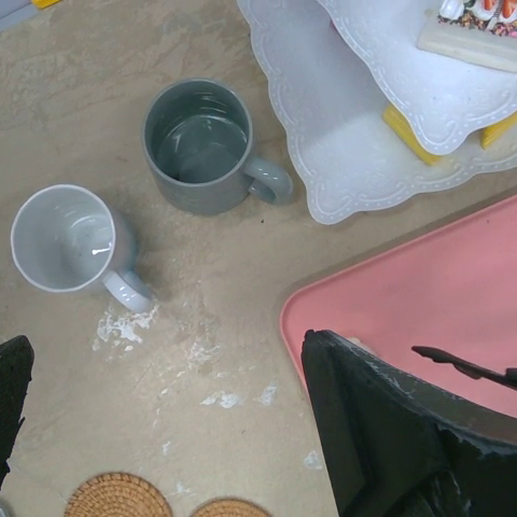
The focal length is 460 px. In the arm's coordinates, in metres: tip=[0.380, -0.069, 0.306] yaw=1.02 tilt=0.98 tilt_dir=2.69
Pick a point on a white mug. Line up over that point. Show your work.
White mug: at (72, 239)
Going straight down, the gripper lands at: (229, 332)
Offset right in the picture: about -0.151 m
Offset up in the picture: about 0.088 m
Picture right, in the arm's axes = (cos(yaw), sin(yaw)) = (cos(1.02), sin(1.02)) = (0.523, 0.852)
Picture up, in the arm's axes = (-sin(yaw), cos(yaw)) = (-0.852, 0.523)
Move = offset right * picture right + offset up * picture up = -0.151 * (0.523, 0.852) + 0.088 * (-0.852, 0.523) = (-0.154, -0.083) m
New position = tip + move = (0.380, -0.069) + (-0.154, -0.083) = (0.226, -0.152) m
Distance to move = sqrt((-0.154)^2 + (-0.083)^2) = 0.175 m
Lined up to begin with (within 0.02 m)? 0.175 >= 0.02, so no
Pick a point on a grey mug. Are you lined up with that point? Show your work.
Grey mug: at (183, 121)
Going straight down, the gripper lands at: (229, 332)
Offset right in the picture: about -0.037 m
Offset up in the picture: about 0.187 m
Picture right, in the arm's axes = (cos(yaw), sin(yaw)) = (cos(1.02), sin(1.02)) = (0.523, 0.852)
Picture up, in the arm's axes = (-sin(yaw), cos(yaw)) = (-0.852, 0.523)
Move = offset right * picture right + offset up * picture up = -0.037 * (0.523, 0.852) + 0.187 * (-0.852, 0.523) = (-0.179, 0.066) m
New position = tip + move = (0.380, -0.069) + (-0.179, 0.066) = (0.201, -0.003) m
Distance to move = sqrt((-0.179)^2 + 0.066^2) = 0.191 m
Lined up (within 0.02 m)? 0.191 >= 0.02, so no
